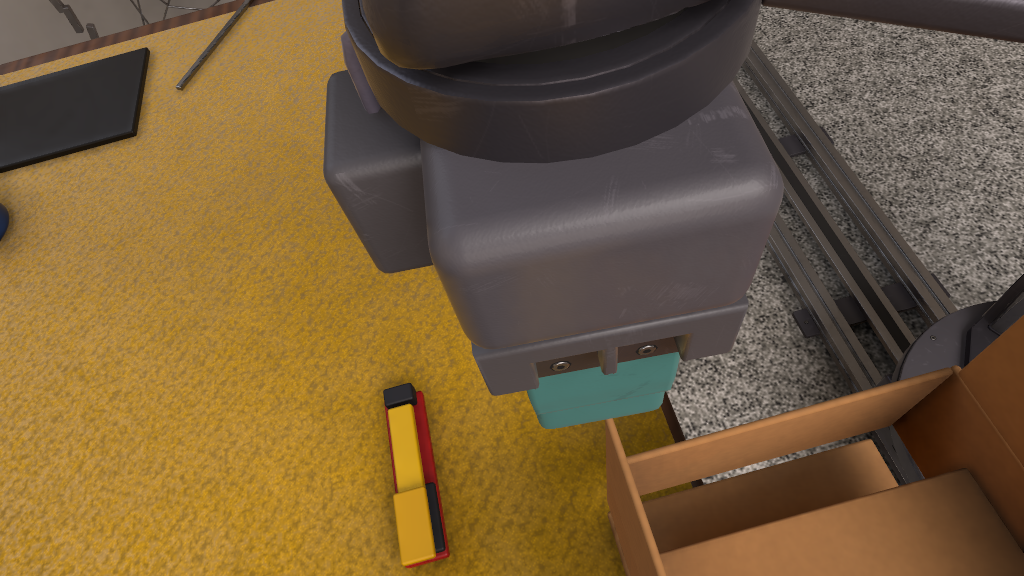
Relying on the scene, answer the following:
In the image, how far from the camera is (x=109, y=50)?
2.550 ft

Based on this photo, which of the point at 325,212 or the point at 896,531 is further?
the point at 325,212

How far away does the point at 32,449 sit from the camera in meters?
0.484

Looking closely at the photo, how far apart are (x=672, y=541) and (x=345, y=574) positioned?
216 millimetres

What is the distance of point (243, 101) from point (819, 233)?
45.04 inches

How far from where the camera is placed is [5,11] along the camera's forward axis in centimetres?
181.8

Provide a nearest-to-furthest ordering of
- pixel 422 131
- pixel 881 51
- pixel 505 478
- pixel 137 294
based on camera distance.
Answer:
1. pixel 422 131
2. pixel 505 478
3. pixel 137 294
4. pixel 881 51

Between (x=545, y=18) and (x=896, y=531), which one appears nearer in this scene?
(x=545, y=18)

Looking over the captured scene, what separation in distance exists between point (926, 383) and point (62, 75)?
37.04 inches

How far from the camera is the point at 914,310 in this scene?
1197mm

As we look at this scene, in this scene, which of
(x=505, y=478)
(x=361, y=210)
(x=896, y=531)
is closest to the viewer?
(x=361, y=210)

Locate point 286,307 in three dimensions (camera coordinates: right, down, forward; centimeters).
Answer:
(-19.6, 1.7, 52.3)

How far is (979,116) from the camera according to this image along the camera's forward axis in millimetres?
1426

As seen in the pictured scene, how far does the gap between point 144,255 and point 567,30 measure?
0.620 meters

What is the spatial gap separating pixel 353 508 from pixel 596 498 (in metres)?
0.170

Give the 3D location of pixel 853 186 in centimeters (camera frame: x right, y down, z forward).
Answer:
(75.6, -22.5, 133.0)

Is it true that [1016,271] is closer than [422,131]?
No

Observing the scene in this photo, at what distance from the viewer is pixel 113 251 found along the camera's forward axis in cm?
58.8

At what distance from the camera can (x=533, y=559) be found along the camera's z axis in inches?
15.35

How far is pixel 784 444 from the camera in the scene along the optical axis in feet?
1.094

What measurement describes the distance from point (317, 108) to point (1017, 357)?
630 mm

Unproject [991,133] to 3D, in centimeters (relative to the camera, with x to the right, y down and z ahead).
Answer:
(111.4, -35.9, 139.5)

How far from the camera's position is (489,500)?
41.3 cm
